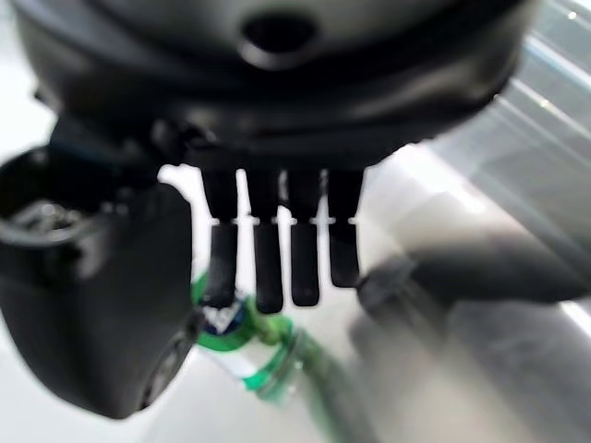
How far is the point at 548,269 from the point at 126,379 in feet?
0.779

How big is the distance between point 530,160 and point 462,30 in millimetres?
210

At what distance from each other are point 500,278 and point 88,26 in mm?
233

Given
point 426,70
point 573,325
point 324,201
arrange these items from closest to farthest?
point 426,70
point 324,201
point 573,325

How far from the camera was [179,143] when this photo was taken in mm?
60

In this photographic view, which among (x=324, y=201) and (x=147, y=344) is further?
(x=324, y=201)

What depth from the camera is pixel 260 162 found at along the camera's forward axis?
0.067 metres

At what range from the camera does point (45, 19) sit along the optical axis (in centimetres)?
4.0

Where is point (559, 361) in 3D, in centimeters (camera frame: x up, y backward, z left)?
(-8.0, -17.0, -16.3)

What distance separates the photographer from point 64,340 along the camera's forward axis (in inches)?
1.98

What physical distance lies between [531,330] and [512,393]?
4.1 cm

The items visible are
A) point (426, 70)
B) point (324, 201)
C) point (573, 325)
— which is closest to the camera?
point (426, 70)

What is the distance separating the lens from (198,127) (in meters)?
0.054

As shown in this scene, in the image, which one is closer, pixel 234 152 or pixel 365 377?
pixel 234 152

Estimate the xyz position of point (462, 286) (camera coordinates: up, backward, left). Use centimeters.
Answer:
(-3.8, -19.2, -11.5)

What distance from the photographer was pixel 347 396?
0.187 m

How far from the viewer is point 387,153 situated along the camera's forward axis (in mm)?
62

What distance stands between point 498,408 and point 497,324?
49 millimetres

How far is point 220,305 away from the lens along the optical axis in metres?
0.128

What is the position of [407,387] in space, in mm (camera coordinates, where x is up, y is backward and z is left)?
(-101, -181, -73)

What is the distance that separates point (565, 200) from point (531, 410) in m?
0.135

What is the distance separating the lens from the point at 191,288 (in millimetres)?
76

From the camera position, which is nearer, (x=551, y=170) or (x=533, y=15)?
(x=533, y=15)
